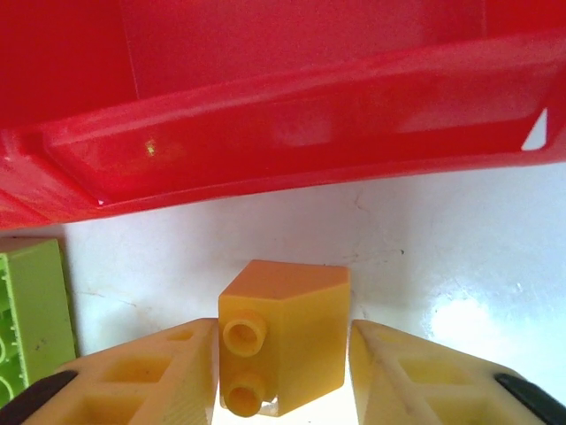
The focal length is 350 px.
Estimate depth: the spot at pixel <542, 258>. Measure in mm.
about 95 mm
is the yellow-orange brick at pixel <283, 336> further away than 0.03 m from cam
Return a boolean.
true
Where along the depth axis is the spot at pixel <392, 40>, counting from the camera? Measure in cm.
about 9.2 cm
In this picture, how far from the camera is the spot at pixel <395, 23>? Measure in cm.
about 9.1 cm
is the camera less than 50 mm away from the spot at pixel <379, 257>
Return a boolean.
false
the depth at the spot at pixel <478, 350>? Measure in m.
about 0.102 m
